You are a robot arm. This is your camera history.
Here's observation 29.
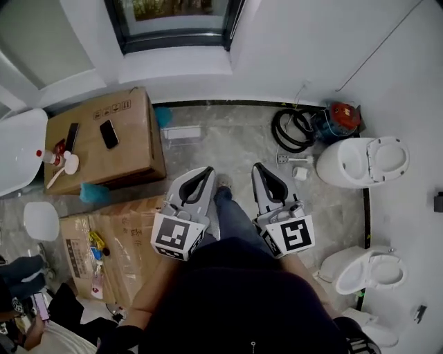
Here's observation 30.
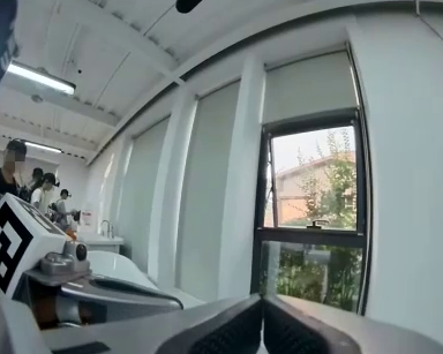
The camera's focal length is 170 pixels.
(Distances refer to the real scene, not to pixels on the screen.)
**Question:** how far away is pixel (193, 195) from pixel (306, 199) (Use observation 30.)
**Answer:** 1.01 m.

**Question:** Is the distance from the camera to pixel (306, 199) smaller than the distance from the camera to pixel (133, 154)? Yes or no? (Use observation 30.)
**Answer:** Yes.

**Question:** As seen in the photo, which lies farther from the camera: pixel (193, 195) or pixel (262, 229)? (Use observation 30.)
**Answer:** Pixel (193, 195).

